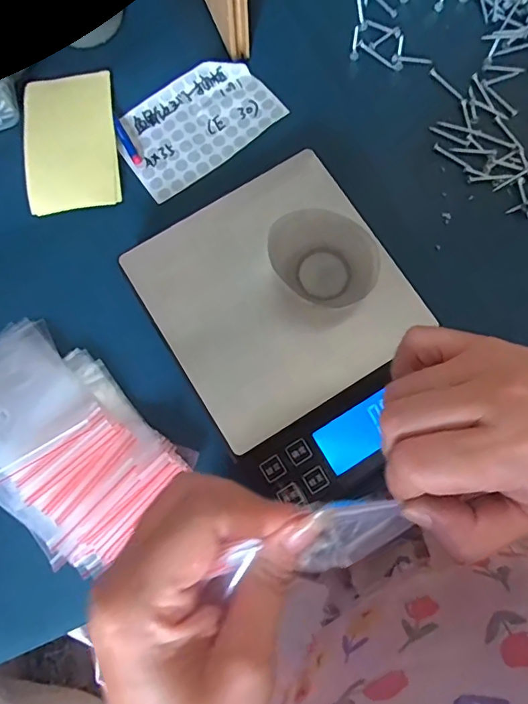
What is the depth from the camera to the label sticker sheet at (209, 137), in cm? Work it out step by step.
Opposite edges: (131, 168), (259, 79)
True size across the view: about 12.4 cm
Apparent size = sqrt((259 - 131)^2 + (168 - 79)^2) = 156 px
Focal length: about 480 px
Distance from the camera = focal length * true size / apparent size = 480 * 12.4 / 156 = 38.2 cm
